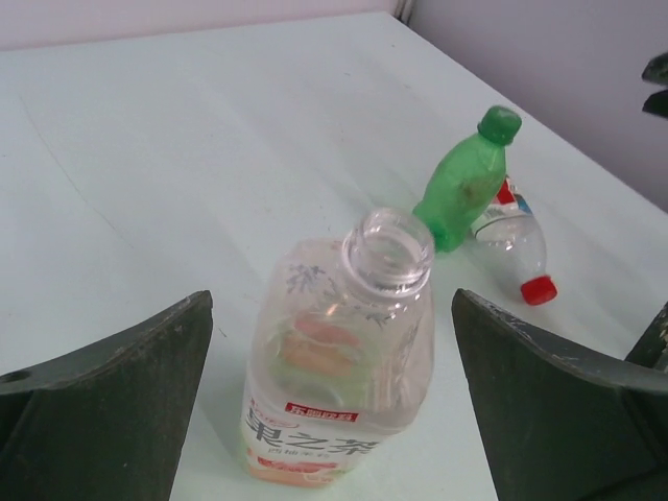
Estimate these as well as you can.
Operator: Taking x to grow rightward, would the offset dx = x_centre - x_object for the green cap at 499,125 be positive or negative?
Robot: negative
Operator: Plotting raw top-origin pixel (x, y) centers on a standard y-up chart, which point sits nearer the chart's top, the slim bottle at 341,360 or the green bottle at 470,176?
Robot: the slim bottle
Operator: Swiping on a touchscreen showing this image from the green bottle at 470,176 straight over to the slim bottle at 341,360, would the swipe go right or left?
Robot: left
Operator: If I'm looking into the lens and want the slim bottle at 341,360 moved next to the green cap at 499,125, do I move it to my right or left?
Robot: left
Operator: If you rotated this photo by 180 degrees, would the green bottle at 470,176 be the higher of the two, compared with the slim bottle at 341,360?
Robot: no
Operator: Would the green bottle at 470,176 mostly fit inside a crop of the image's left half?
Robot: no
